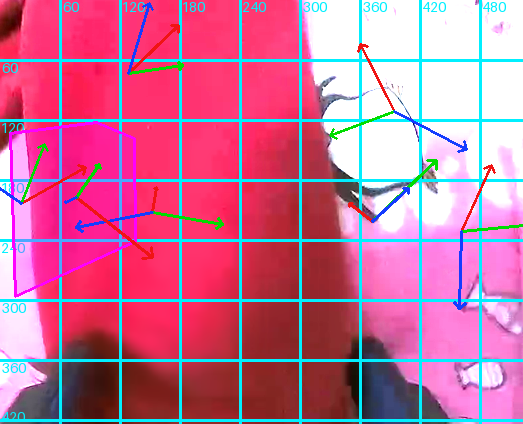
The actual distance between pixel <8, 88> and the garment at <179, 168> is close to 10.3 cm.
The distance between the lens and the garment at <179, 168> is 12.3 cm.
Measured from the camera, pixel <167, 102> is 13.1 cm away.
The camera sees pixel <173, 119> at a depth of 12.8 cm.
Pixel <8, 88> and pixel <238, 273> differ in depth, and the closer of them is pixel <238, 273>.
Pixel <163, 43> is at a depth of 13.6 cm.
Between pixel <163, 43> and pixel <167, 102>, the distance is 2.5 cm.
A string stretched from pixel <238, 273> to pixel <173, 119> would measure 5.5 cm.
